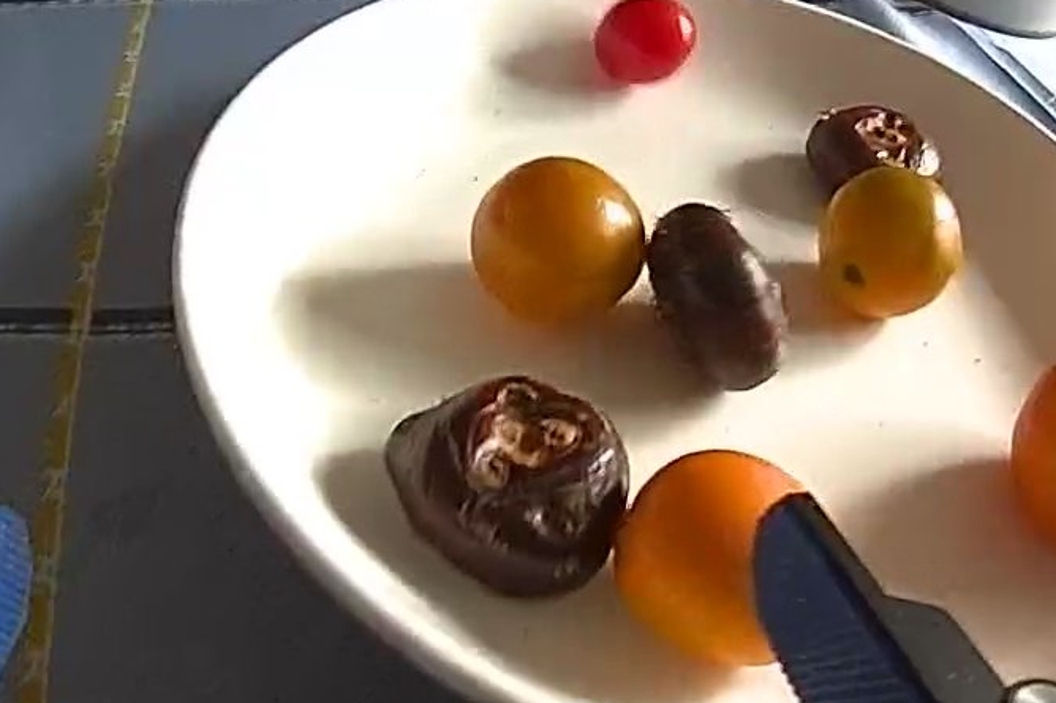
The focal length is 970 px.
Q: In a horizontally flipped copy of this photo, is the dark fruit at pixel (508,485) to the left or right of the orange at pixel (696,577)?
A: right
Q: Would a block dropped immediately to the image-left of the dark fruit at pixel (508,485) crowd the space between the dark fruit at pixel (508,485) and the orange at pixel (696,577)?
A: no
Q: Does the small red fruit at pixel (641,35) fall short of being as close to the camera as the orange at pixel (696,577)?
A: yes
Q: Moving straight from the camera at a steady speed, which of the dark fruit at pixel (508,485) or the small red fruit at pixel (641,35) would be reached later?
A: the small red fruit
